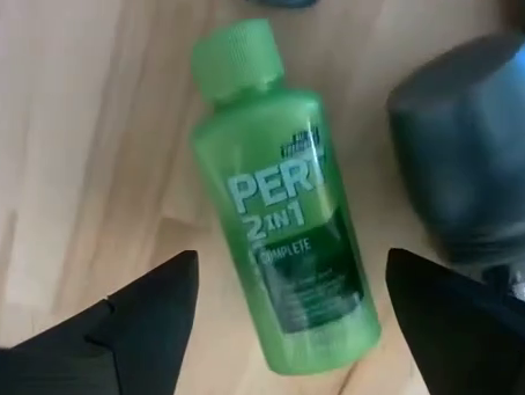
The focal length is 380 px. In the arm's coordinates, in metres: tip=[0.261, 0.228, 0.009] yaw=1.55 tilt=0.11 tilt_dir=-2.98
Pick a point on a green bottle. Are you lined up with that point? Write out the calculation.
Green bottle: pixel (285, 233)
Spot straight below the gripper: (302, 272)
Offset right in the picture ≈ -0.006 m
Offset up in the picture ≈ 0.017 m
Picture right, in the arm's axes = (cos(yaw), sin(yaw)) = (cos(1.55), sin(1.55)) = (0.021, 1.000)
Picture up, in the arm's axes = (-sin(yaw), cos(yaw)) = (-1.000, 0.021)
Move = offset right × picture right + offset up × picture up = -0.006 × (0.021, 1.000) + 0.017 × (-1.000, 0.021) = (-0.017, -0.006) m
Goal = tip + move = (0.261, 0.228) + (-0.017, -0.006) = (0.244, 0.222) m
Distance to move = √((-0.017)² + (-0.006)²) = 0.018 m
Lined up (within 0.02 m)? 0.018 < 0.02, so yes
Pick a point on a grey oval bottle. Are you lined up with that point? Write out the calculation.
Grey oval bottle: pixel (504, 174)
Spot straight below the gripper: (302, 272)
Offset right in the picture ≈ 0.042 m
Offset up in the picture ≈ 0.032 m
Picture right, in the arm's axes = (cos(yaw), sin(yaw)) = (cos(1.55), sin(1.55)) = (0.021, 1.000)
Picture up, in the arm's axes = (-sin(yaw), cos(yaw)) = (-1.000, 0.021)
Move = offset right × picture right + offset up × picture up = 0.042 × (0.021, 1.000) + 0.032 × (-1.000, 0.021) = (-0.031, 0.043) m
Goal = tip + move = (0.261, 0.228) + (-0.031, 0.043) = (0.230, 0.271) m
Distance to move = √((-0.031)² + 0.043²) = 0.053 m
Lined up (within 0.02 m)? 0.053 ≥ 0.02, so no
